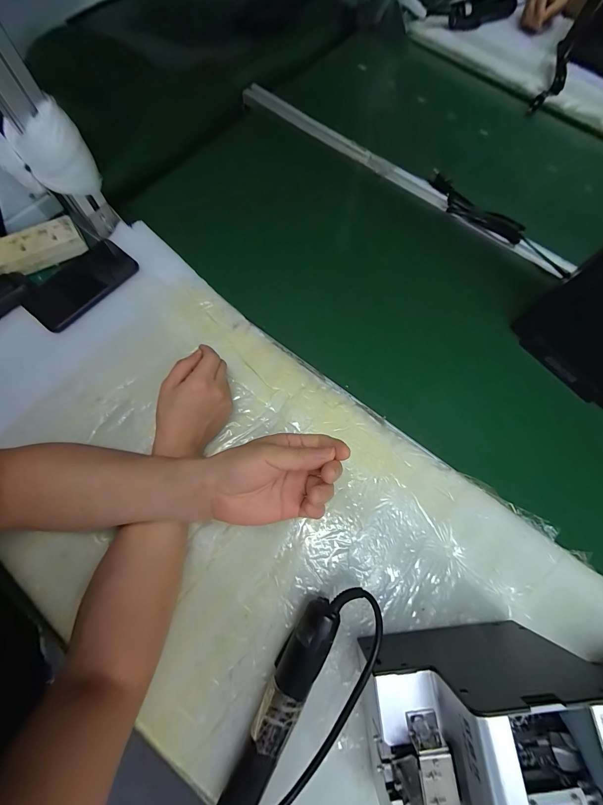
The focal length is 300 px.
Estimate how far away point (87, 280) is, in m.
0.45
